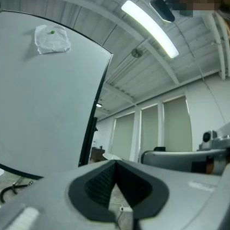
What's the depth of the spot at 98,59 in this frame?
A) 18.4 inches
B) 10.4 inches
A

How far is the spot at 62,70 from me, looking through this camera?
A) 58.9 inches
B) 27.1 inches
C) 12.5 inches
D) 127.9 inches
C

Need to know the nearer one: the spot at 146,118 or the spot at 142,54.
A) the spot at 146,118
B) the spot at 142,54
B

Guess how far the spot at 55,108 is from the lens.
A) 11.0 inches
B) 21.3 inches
A

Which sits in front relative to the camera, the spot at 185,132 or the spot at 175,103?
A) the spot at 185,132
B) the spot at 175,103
A

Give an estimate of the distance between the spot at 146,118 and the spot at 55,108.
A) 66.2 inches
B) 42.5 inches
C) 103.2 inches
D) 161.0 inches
C

